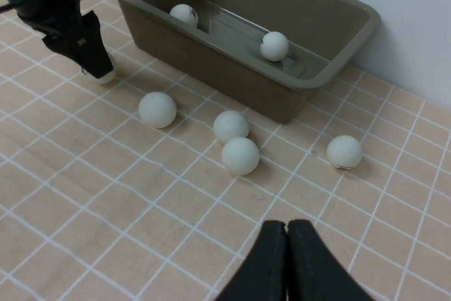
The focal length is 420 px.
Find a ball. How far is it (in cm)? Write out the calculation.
Position in the image: (156, 108)
Edge pixels: (138, 110), (176, 110)
Apparent size = 176 − 138 = 38 px
Physical size ≈ 4.0 cm
Depth = focal length × physical size / apparent size = 420 × 4.0 / 38 = 44.2 cm
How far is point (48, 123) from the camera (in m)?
0.447
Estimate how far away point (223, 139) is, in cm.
45.4
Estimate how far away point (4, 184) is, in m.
0.389
